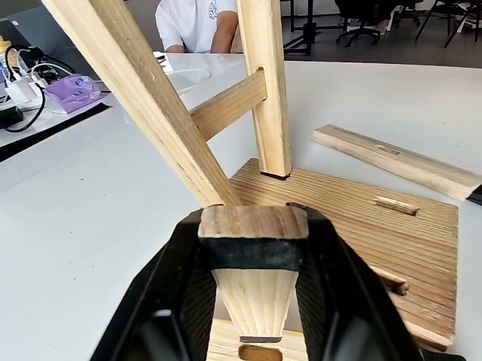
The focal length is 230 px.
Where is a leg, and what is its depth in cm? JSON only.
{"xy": [123, 62], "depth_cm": 11.4}
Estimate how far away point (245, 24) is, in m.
0.20
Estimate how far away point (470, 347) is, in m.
0.15
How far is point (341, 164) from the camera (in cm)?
31.6
